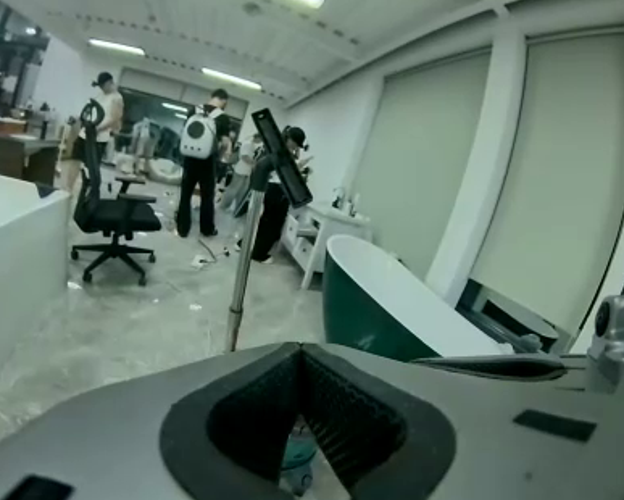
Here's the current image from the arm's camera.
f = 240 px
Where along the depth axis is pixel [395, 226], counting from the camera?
228.6 cm.

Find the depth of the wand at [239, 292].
63.3 cm.

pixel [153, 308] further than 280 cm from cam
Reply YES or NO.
NO.

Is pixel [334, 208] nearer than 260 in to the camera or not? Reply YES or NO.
YES.

